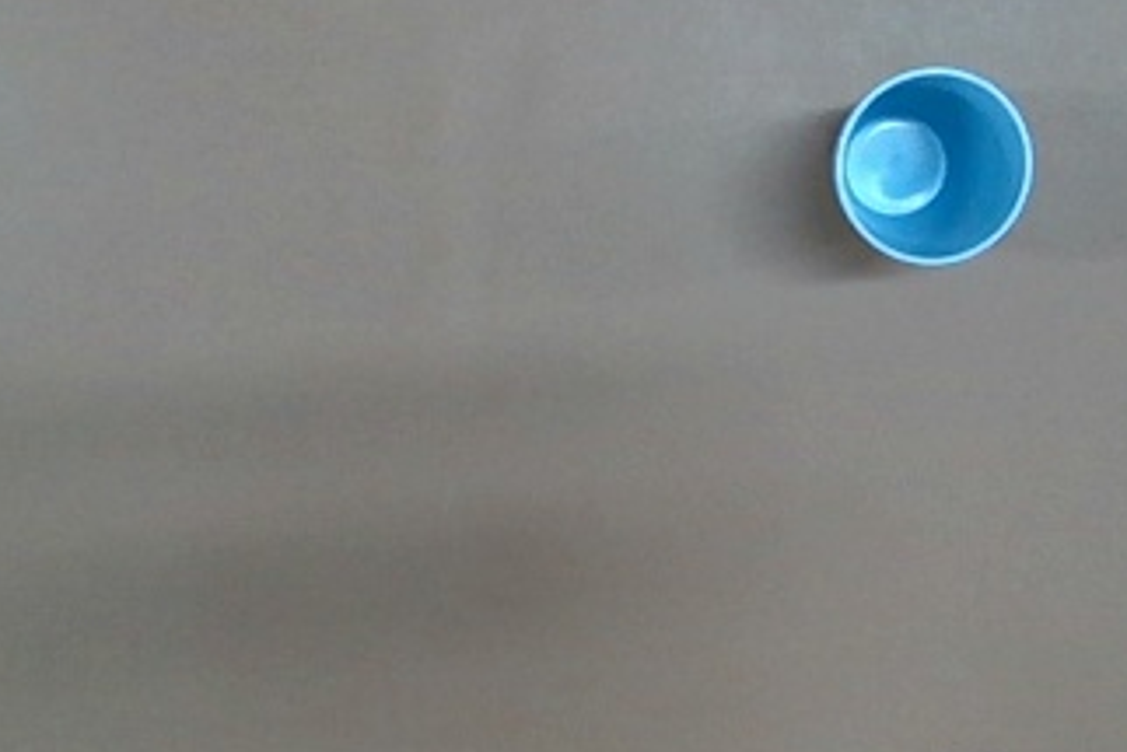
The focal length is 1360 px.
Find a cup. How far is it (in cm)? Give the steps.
Position in the image: (932, 169)
Edge pixels: (862, 236), (1003, 95)
Size in the image = sqrt((1003 - 862)**2 + (236 - 95)**2) = 199 px
Real size ~ 9.0 cm
Depth = focal length * real size / size in the image = 1360 * 9.0 / 199 = 61.5 cm
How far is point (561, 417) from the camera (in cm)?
67.2
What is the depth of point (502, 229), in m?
0.663
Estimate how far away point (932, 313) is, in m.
0.656
